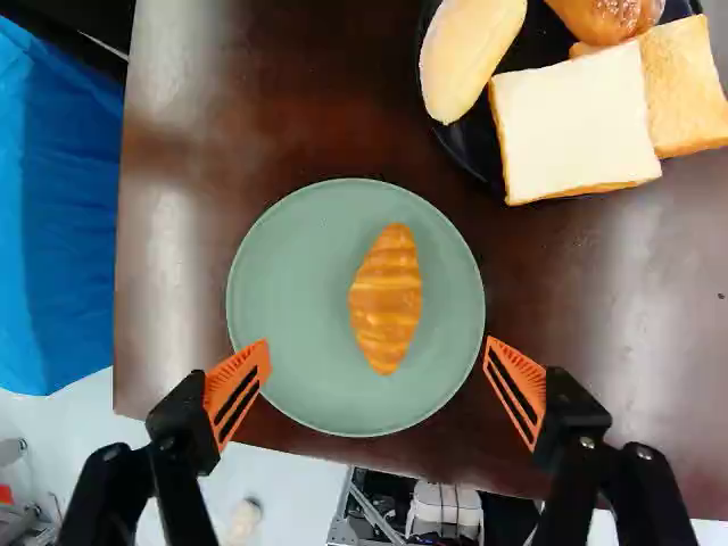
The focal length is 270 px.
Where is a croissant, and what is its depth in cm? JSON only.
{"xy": [386, 299], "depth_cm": 23.5}
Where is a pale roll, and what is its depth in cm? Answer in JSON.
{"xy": [469, 51], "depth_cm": 20.1}
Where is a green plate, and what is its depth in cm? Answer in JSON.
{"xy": [274, 273], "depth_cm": 28.4}
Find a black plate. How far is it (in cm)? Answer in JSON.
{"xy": [461, 146], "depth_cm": 25.4}
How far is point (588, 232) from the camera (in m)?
0.258
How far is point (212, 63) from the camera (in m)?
0.276
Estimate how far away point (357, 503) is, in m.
0.656
